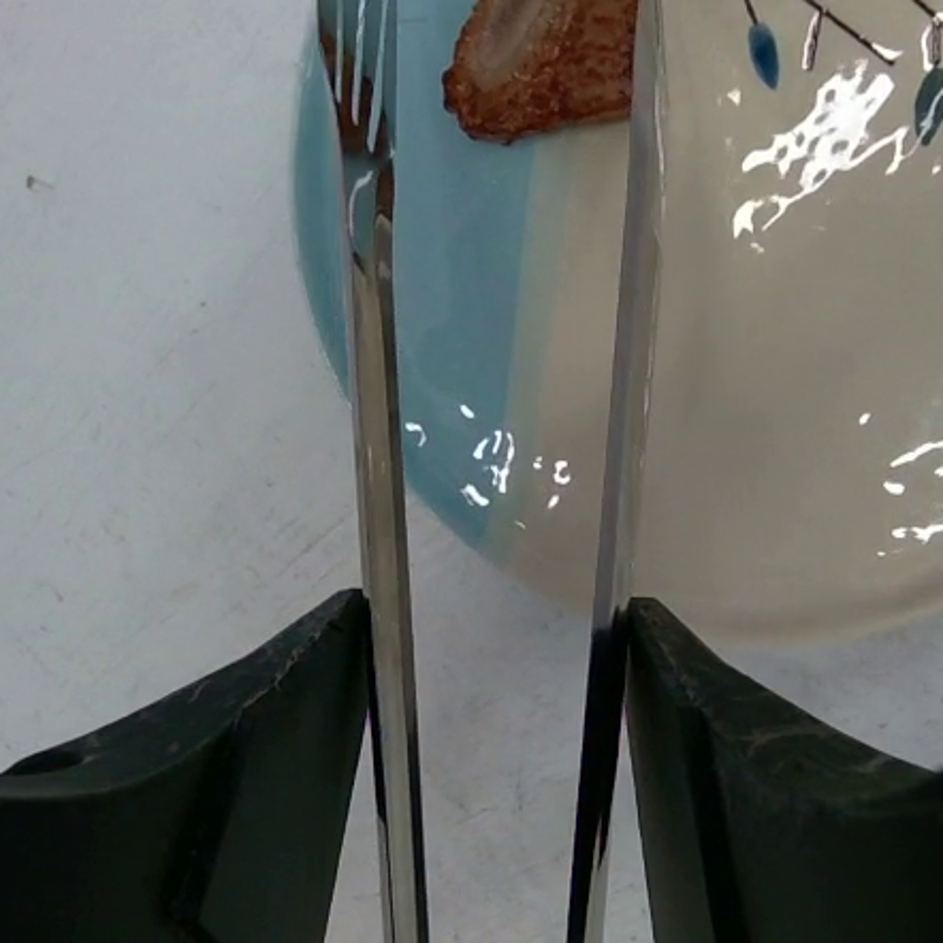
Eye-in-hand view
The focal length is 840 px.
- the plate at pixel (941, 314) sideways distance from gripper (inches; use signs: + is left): -3.7
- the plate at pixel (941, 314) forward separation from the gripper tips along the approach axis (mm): 65
